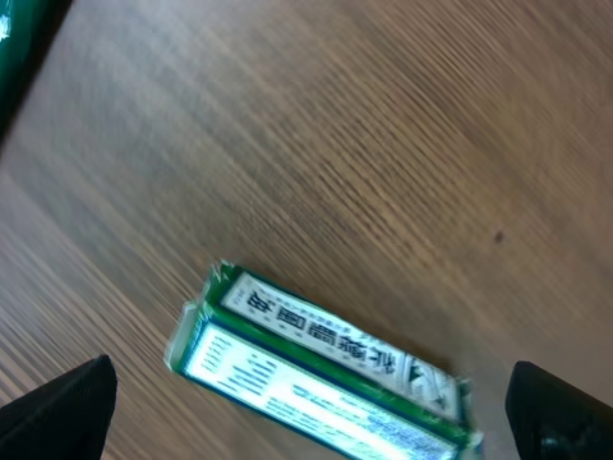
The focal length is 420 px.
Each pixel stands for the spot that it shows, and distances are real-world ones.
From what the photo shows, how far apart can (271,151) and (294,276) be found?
48mm

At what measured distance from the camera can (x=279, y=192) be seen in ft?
0.510

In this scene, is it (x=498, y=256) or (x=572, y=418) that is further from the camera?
(x=498, y=256)

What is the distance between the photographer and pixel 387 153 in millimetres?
156

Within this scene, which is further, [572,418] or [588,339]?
[588,339]

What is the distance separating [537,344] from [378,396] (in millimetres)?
74

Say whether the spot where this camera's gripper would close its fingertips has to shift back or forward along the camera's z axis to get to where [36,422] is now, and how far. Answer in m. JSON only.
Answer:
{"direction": "back", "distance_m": 0.025}

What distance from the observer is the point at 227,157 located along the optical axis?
0.155 metres

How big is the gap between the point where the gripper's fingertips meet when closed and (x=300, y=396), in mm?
33

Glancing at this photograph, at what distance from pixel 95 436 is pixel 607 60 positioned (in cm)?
20.7

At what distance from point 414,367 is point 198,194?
0.325 ft

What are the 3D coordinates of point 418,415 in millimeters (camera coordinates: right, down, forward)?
(34, 56, 125)

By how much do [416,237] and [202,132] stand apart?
0.294 feet

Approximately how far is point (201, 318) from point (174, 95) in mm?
85

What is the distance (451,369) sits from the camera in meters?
0.156

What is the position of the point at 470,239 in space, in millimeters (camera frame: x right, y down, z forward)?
(63, 4, 156)

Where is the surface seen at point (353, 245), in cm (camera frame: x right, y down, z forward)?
(1.8, 0.6, 15.6)

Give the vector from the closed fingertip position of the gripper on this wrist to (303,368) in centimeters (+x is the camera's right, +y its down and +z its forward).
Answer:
(-0.2, 0.7, 3.0)

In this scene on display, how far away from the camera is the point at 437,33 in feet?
0.512

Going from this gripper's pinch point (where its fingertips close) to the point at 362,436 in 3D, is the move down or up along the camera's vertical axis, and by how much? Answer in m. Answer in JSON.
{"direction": "down", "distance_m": 0.027}

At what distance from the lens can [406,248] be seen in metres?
0.156

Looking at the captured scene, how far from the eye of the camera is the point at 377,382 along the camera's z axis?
127mm

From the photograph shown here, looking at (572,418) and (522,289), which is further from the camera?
(522,289)

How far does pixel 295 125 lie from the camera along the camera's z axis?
0.511 ft

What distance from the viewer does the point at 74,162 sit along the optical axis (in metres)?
0.155
